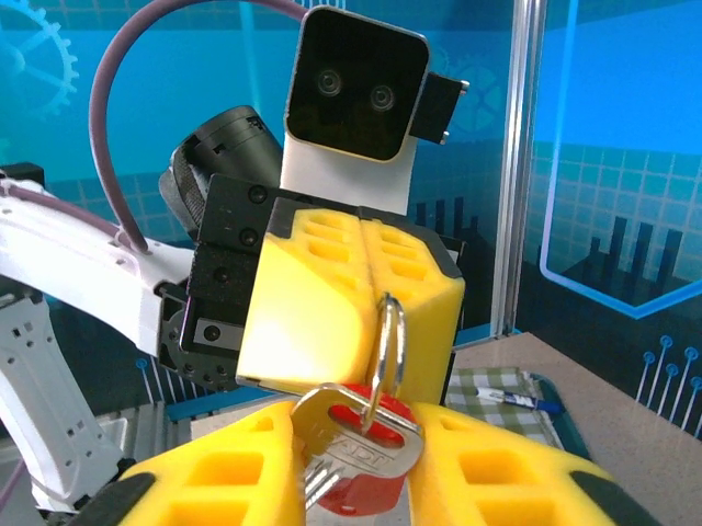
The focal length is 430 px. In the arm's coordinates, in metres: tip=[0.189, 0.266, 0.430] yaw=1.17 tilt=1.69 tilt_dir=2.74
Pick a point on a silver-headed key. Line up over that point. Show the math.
Silver-headed key: pixel (340, 452)
Where the gripper would land: (358, 426)
Offset right in the picture ≈ -0.004 m
Offset up in the picture ≈ -0.011 m
Picture right, in the arm's axes = (cos(yaw), sin(yaw)) = (cos(1.17), sin(1.17)) = (0.390, 0.921)
Picture up, in the arm's axes = (-sin(yaw), cos(yaw)) = (-0.921, 0.390)
Move = offset right × picture right + offset up × picture up = -0.004 × (0.390, 0.921) + (-0.011) × (-0.921, 0.390) = (0.009, -0.008) m
Target = tip + move = (0.189, 0.266) + (0.009, -0.008) = (0.198, 0.258) m
Length of the move = √(0.009² + (-0.008)²) = 0.012 m
Lined up before moving (within 0.02 m)? 0.012 < 0.02, so yes
